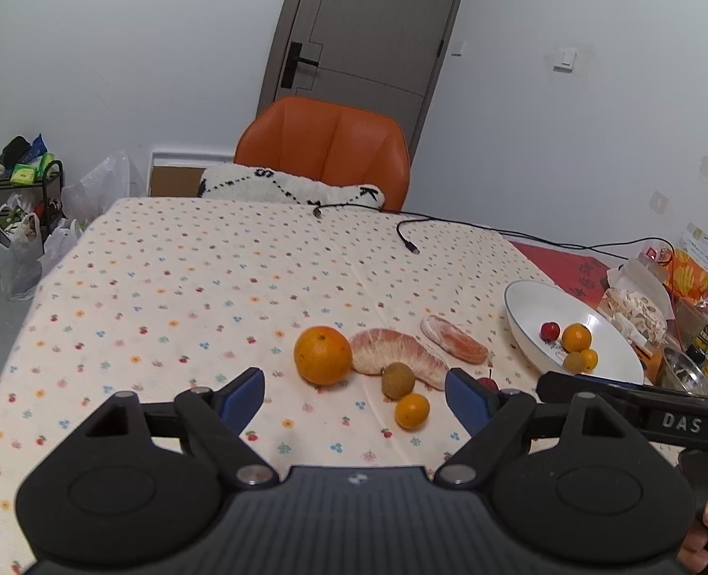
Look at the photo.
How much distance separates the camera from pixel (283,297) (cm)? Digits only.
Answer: 32.0
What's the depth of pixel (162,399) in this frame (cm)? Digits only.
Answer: 19.2
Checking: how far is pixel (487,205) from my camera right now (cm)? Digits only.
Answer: 132.6
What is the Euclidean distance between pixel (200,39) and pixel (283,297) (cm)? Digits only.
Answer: 153.1
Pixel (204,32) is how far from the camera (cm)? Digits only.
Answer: 113.4
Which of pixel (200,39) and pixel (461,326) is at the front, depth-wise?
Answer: pixel (461,326)
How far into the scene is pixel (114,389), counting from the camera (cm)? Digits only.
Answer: 18.3
